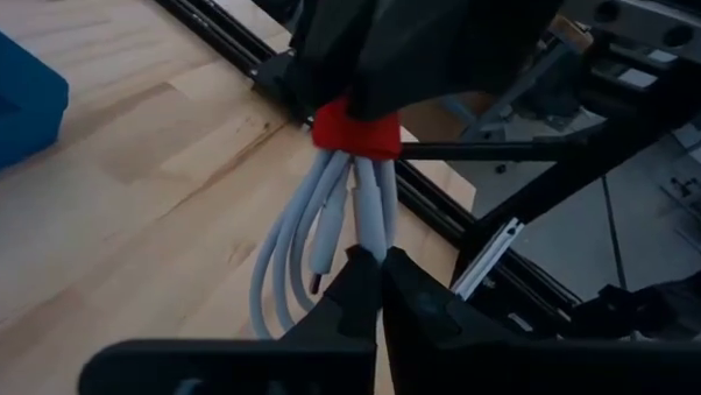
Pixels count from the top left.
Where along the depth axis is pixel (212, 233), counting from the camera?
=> approx. 16.3 in
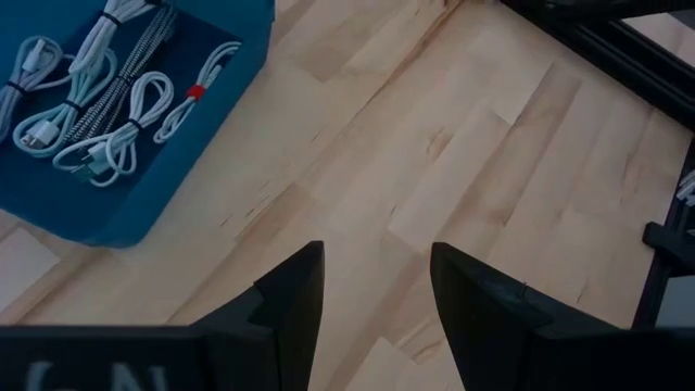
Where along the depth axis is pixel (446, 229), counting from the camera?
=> approx. 13.5 in
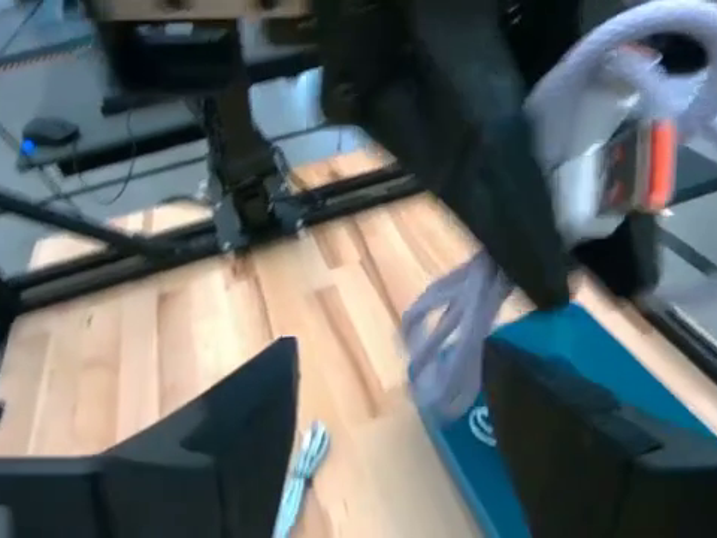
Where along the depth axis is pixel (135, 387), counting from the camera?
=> approx. 21.2 in
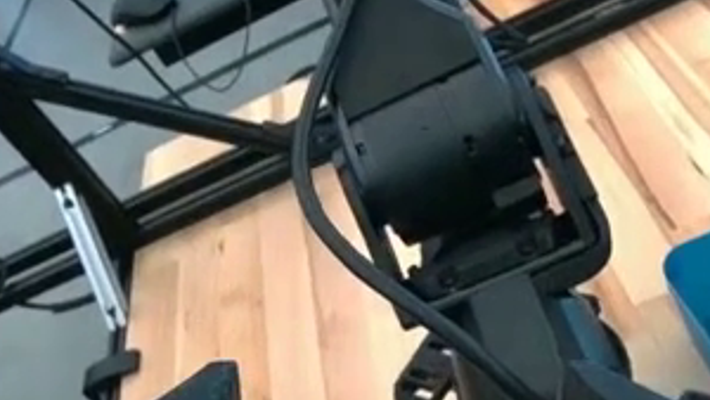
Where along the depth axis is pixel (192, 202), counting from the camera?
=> approx. 32.1 in
